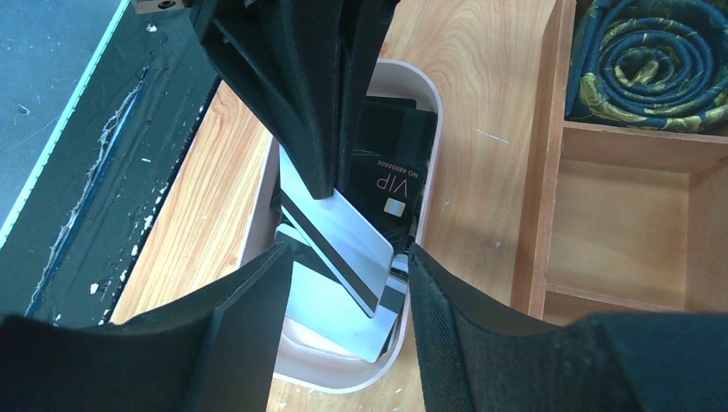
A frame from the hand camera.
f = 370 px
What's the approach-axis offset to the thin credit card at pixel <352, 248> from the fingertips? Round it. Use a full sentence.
The forward distance from the fingertips along the tool axis to the thin credit card at pixel <352, 248> is 1 centimetre.
